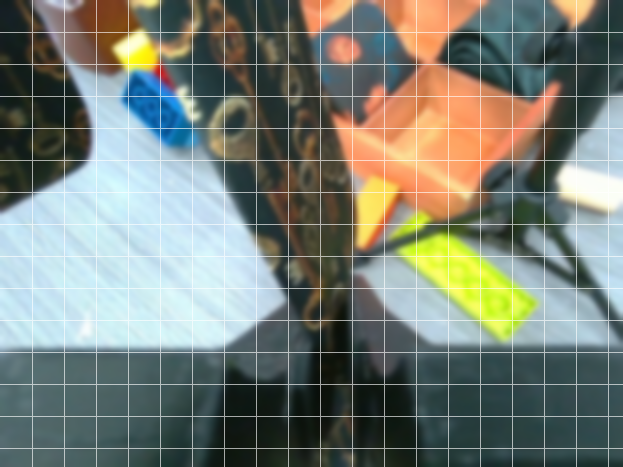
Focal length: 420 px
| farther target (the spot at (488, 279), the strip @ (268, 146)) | spot at (488, 279) |
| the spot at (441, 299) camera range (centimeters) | 26.7 |
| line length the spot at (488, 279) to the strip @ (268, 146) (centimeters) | 22.5 |
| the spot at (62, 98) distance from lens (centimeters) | 10.6 |
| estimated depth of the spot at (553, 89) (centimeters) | 27.8 |
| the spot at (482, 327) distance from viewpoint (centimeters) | 25.3 |
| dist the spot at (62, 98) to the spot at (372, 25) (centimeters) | 23.6 |
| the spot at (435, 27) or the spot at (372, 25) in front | spot at (372, 25) |
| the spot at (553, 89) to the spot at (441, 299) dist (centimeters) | 16.6 |
